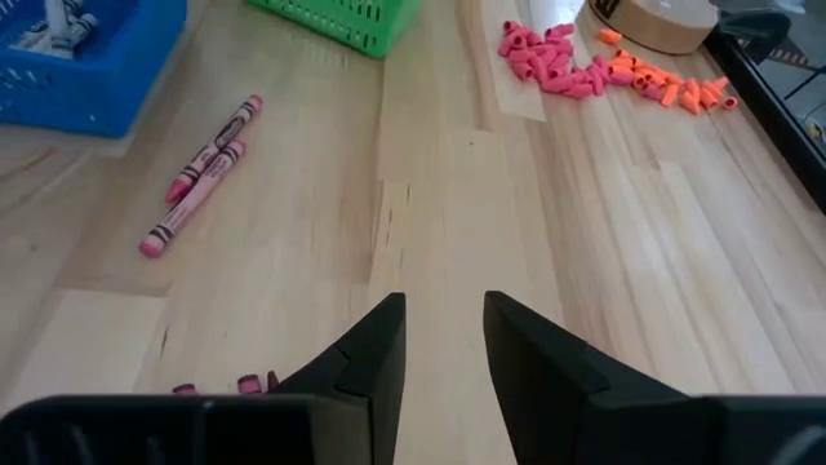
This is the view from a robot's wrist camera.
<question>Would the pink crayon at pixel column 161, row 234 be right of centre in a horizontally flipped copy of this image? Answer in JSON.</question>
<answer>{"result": "yes"}</answer>
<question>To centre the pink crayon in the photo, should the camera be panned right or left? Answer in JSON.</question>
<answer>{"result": "left"}</answer>
